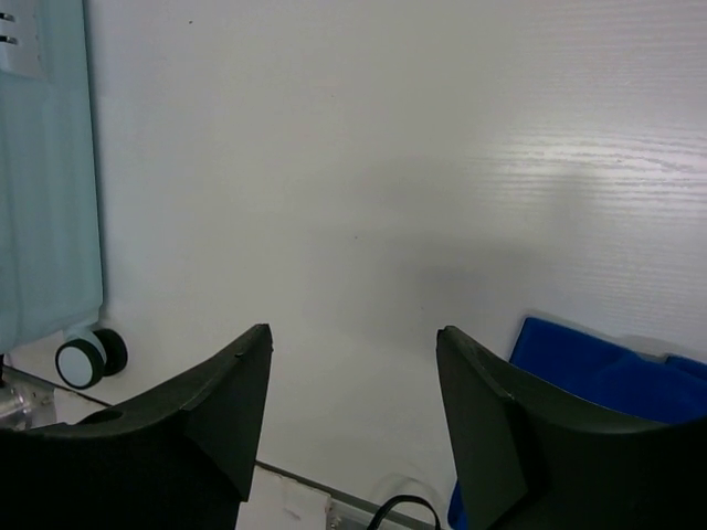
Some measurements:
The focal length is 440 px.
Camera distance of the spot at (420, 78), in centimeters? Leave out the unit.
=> 30.6
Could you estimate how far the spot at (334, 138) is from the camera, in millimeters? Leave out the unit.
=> 342
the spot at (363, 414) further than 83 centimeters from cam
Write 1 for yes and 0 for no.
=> 0
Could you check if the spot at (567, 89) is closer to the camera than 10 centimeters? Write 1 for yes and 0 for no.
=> 0
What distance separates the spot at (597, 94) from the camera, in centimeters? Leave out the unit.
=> 26.3
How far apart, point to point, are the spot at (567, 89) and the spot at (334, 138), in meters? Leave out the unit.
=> 0.167
